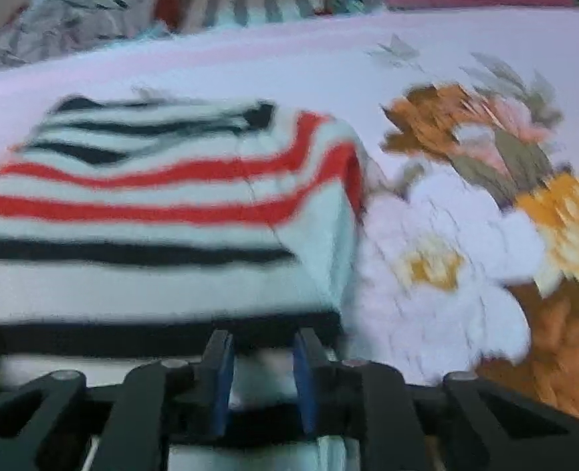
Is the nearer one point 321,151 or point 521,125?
point 321,151

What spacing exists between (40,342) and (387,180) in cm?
22.3

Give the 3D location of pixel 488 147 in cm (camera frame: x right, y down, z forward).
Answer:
(14.0, -6.1, 32.1)

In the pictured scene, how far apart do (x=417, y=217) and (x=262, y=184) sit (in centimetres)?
9.4

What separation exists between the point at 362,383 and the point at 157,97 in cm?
38.3

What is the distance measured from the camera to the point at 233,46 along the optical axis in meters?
0.485

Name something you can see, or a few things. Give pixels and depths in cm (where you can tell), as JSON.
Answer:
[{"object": "pink floral bedsheet", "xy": [577, 93], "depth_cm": 36.0}, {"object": "knitted sweater", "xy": [156, 227]}]

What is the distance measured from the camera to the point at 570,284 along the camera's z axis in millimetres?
230

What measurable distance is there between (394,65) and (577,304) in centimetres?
28.2

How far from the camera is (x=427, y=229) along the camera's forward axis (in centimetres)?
27.2

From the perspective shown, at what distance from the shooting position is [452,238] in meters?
0.265

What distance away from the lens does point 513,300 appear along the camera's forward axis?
0.230 meters

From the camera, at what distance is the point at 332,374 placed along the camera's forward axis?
0.101m

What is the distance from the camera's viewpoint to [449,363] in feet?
0.688

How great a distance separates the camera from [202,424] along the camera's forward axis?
0.304 feet

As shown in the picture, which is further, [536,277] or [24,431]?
[536,277]

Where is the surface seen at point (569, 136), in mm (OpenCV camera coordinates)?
(210, -72, 321)
